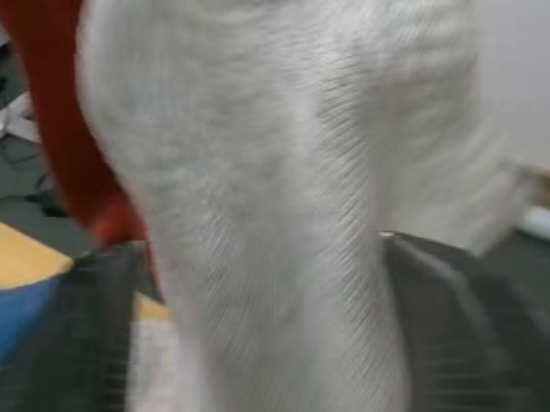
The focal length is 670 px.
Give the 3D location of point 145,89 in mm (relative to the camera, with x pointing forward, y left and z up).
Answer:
(102, 20, 18)

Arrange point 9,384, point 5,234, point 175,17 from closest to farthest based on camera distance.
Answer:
point 9,384 → point 175,17 → point 5,234

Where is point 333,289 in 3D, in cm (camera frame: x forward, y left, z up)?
(10.3, -0.9, -1.3)

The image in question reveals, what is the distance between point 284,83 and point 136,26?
25mm

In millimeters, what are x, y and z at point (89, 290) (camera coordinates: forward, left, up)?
(82, 24, -11)

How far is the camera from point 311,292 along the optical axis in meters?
0.103

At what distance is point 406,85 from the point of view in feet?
0.378

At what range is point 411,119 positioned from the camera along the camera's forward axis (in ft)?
0.389

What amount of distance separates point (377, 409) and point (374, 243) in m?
0.026

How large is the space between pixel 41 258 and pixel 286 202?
27.2 centimetres

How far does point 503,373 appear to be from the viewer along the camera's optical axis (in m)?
0.071

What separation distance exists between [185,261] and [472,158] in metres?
0.059

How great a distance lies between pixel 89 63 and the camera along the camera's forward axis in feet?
0.325

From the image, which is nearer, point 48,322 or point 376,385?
point 48,322

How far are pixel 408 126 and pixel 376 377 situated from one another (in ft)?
0.143

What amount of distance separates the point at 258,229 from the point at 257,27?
0.033 m

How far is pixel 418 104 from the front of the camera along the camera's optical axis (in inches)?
4.65

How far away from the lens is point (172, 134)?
0.341 ft

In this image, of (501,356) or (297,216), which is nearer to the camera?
(501,356)

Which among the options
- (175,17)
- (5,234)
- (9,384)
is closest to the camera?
(9,384)

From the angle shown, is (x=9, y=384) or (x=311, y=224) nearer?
(x=9, y=384)

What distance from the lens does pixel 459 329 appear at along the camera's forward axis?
3.15 inches

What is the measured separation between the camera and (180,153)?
104mm
